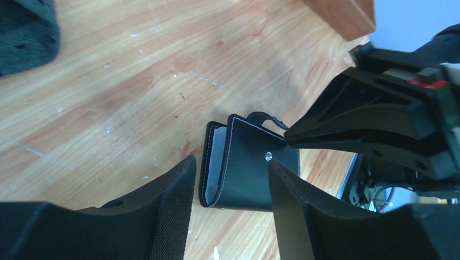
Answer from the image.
1. Could you work out how far sideways the hand needs to shift to line up with the dark dotted cloth at column 29, row 29 in centimetres? Leave out the unit. Use signs: + is right.
-11.2
2. Report the distance the dark dotted cloth at column 29, row 29 lies ahead of the fingertips along the gripper's heading. Give it in centimetres. Leave out the unit.
4.1
